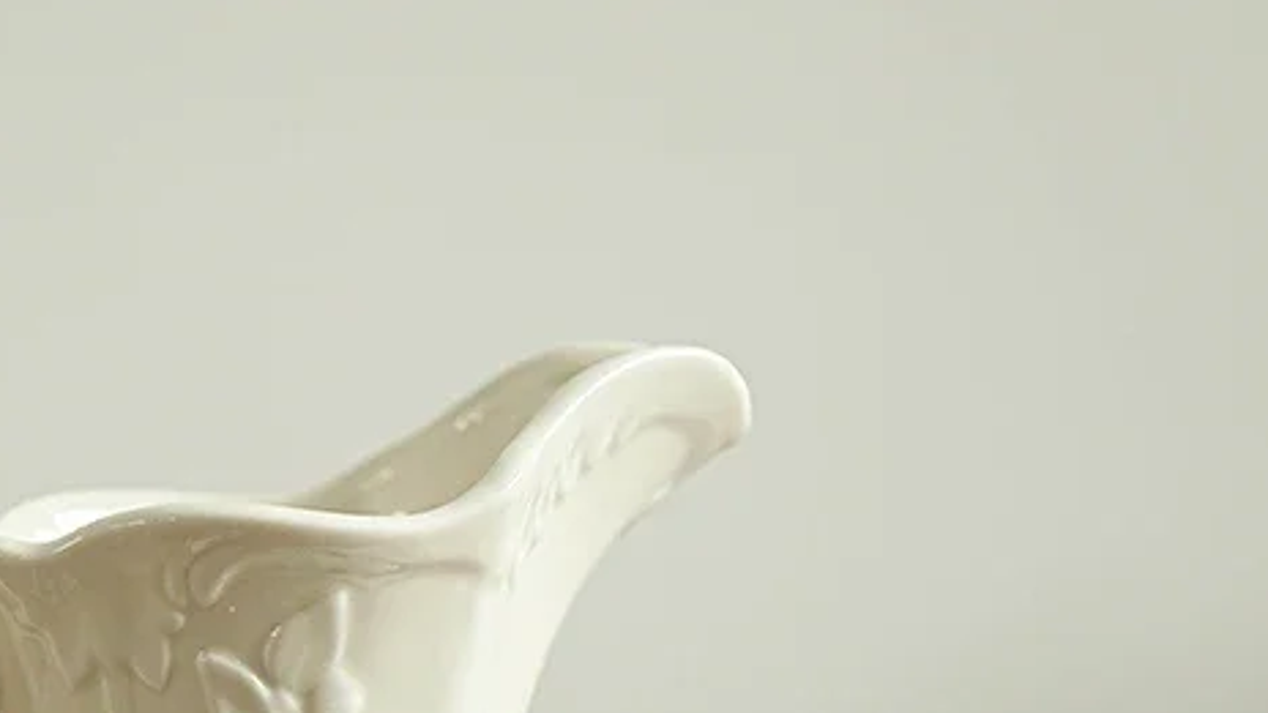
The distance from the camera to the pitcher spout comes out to seven hundred twelve millimetres.
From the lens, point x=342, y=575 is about six hundred ninety-nine millimetres away.
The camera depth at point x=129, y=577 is seven hundred two millimetres.
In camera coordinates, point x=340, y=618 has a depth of seven hundred four millimetres.
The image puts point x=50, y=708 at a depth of seven hundred twenty-eight millimetres.
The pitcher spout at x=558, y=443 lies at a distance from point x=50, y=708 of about ninety millimetres.
